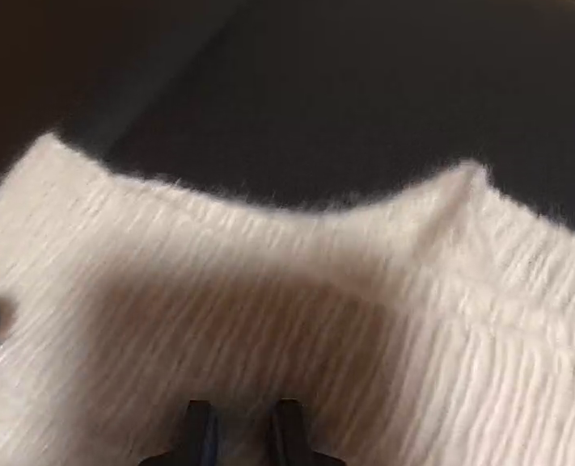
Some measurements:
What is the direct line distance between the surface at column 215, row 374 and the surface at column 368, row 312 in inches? approximately 1.8 in
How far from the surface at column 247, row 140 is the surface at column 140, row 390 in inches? approximately 4.8 in
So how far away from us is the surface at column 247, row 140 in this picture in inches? approximately 8.4 in
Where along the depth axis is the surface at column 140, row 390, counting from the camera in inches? approximately 5.1 in
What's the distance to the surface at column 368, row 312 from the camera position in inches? approximately 5.5 in
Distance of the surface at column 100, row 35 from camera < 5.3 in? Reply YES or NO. NO
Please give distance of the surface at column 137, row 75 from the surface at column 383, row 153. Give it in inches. approximately 5.9 in
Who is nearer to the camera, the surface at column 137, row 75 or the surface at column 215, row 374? the surface at column 215, row 374
